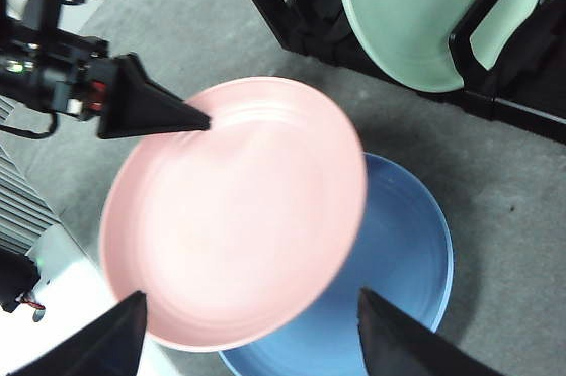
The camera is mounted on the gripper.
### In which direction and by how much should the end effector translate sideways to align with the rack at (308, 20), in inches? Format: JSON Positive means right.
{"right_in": 2.2}

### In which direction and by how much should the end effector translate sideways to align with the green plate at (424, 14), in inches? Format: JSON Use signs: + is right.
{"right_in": 5.1}

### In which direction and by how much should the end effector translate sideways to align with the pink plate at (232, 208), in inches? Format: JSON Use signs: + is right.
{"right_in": -0.5}

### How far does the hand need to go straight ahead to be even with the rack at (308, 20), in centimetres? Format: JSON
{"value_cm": 37.2}

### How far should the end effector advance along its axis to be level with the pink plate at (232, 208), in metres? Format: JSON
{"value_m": 0.206}

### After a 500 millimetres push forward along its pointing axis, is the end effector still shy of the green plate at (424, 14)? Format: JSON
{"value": false}

